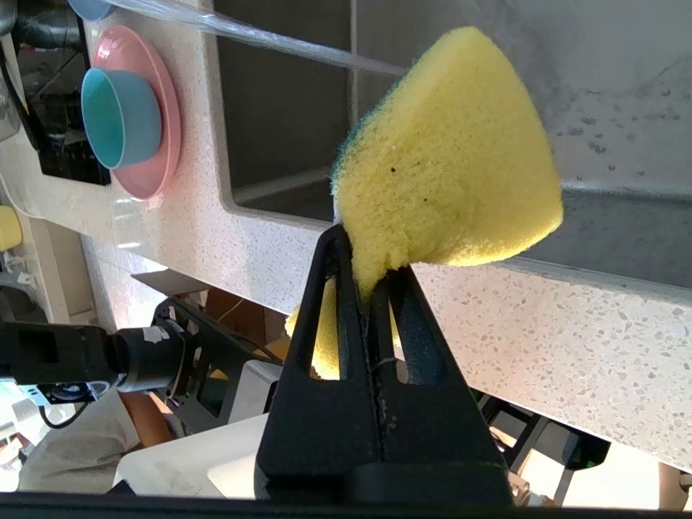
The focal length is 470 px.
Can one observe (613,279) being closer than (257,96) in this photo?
Yes

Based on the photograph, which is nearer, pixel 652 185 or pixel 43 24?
pixel 652 185

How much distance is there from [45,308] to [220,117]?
3.241ft

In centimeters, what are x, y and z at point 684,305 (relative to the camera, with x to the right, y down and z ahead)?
(17.4, 2.4, 25.2)

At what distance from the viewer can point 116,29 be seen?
50.5 centimetres

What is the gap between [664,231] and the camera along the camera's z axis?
34.9 cm

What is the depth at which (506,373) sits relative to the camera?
329 millimetres

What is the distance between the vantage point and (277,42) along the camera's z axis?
1.740 feet

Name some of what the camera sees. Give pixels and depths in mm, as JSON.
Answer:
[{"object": "teal bowl", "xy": [120, 114], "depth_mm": 484}, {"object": "salmon plate", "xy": [156, 165], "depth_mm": 545}]

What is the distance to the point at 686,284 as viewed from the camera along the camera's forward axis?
26.6 centimetres

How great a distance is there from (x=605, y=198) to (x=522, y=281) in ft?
0.641

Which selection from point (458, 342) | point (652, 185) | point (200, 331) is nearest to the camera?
point (458, 342)

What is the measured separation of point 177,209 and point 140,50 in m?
0.185

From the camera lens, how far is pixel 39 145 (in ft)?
2.727

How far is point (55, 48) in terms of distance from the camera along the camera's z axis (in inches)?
31.48

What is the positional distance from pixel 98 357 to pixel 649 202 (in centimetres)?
59.8

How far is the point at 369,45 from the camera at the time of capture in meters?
0.588

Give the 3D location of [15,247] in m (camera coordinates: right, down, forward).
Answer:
(-0.866, -0.031, 1.151)
